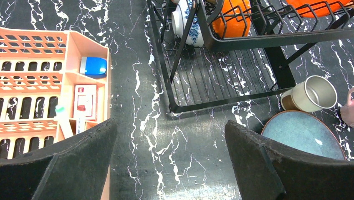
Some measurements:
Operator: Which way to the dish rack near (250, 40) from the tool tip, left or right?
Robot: Right
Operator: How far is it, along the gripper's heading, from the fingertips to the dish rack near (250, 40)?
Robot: 86 mm
